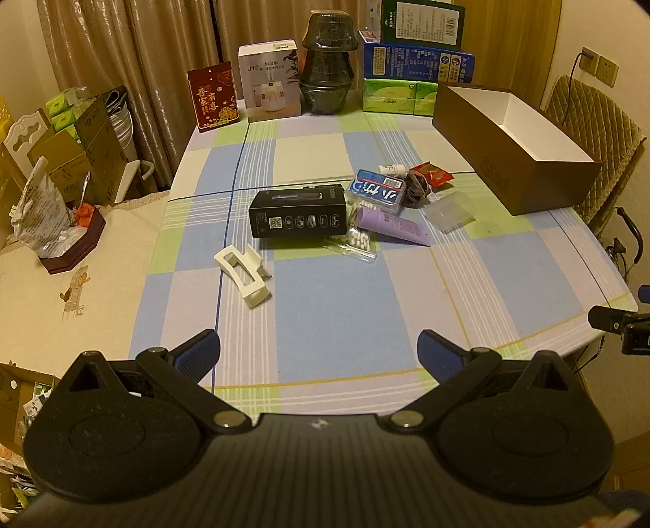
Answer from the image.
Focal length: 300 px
Input: Please report the distance between the lens and the black box at (299, 216). (in millimetres) Format: JSON
Output: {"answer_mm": 388}
Input: Identify the one closer to the camera: the humidifier carton at (270, 79) or the red sachet at (433, 174). Format: JSON
Output: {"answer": "red sachet"}
Input: The red card at (212, 98) vs the blue packet at (376, 191): is the first one nearer the camera? Format: JSON
Output: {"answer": false}
Input: need distance the blue packet at (376, 191) to the red sachet at (433, 174)
(in millimetres) Format: JSON
Output: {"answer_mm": 131}
Input: Estimate the camera's range to the open brown box at (540, 187). (in millimetres) Format: JSON
Output: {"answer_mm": 410}
Input: How big is the depth gap between the spot at pixel (188, 50) and the purple tube at (392, 222) (millimetres)? Format: JSON
Output: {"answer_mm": 808}
